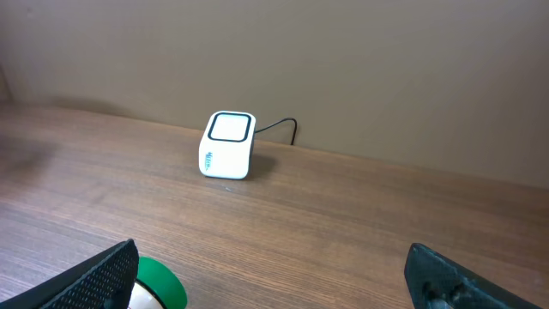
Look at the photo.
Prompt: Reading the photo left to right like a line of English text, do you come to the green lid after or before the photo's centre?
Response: before

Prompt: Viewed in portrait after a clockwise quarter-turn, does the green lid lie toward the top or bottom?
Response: top

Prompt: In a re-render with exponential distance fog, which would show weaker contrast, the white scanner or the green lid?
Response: the white scanner

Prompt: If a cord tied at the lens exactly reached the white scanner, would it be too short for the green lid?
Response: no

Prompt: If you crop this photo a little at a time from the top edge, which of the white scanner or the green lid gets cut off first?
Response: the white scanner

